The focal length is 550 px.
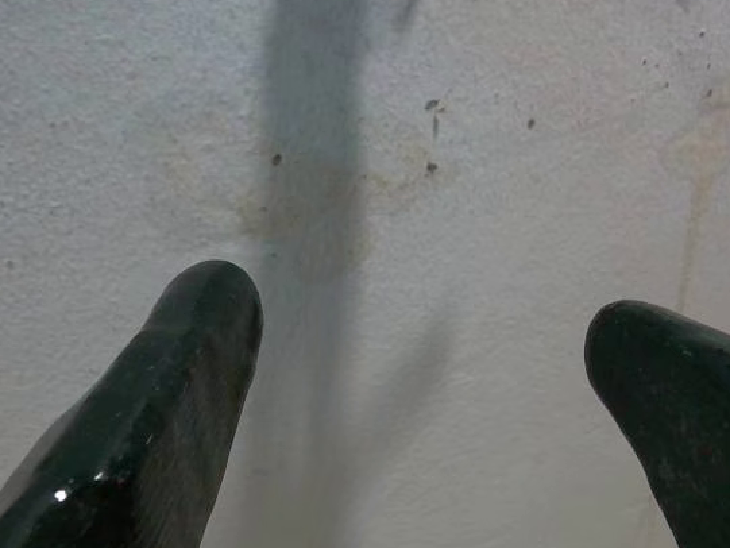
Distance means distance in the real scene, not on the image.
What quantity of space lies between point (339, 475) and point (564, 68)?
219 mm

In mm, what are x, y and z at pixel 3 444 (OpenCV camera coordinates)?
(-131, 62, 206)

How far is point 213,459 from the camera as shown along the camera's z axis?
80 millimetres

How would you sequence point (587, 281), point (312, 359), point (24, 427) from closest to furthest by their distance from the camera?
point (24, 427), point (312, 359), point (587, 281)

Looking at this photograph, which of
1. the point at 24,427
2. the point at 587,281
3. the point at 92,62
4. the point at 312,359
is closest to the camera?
the point at 92,62

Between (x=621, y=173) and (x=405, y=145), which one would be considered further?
(x=621, y=173)

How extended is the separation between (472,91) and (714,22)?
0.134m

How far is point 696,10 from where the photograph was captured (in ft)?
0.803

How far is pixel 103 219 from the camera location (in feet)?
0.612

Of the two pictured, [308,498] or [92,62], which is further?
[308,498]

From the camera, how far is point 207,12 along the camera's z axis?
6.83 inches

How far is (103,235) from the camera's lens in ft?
0.619

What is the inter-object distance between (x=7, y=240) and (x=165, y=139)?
58mm

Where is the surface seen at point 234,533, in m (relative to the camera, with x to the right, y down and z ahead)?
(-0.063, 0.125, 0.267)

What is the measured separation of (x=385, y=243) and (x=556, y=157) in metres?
0.090

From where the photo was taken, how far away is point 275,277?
0.221 m

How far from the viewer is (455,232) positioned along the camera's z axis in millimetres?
245

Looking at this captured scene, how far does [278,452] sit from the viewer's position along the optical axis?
258 mm

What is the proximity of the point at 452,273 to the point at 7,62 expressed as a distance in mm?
179

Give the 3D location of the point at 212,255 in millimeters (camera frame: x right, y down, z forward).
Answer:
(-56, -7, 206)

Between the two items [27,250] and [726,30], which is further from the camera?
[726,30]

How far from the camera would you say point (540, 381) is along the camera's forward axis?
31.1 cm

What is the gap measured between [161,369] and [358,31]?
0.159 meters
